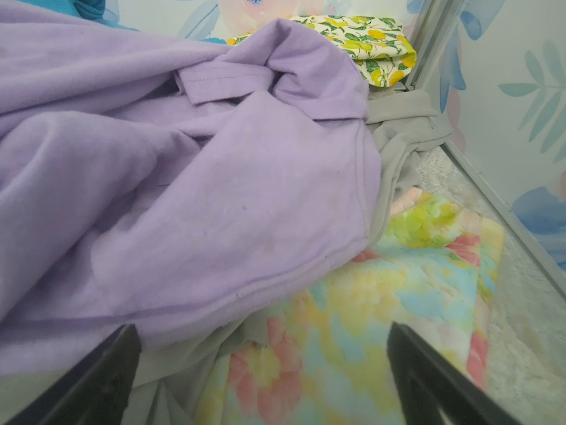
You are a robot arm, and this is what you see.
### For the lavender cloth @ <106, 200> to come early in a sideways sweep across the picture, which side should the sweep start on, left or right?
left

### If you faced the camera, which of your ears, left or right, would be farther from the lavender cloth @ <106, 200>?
left

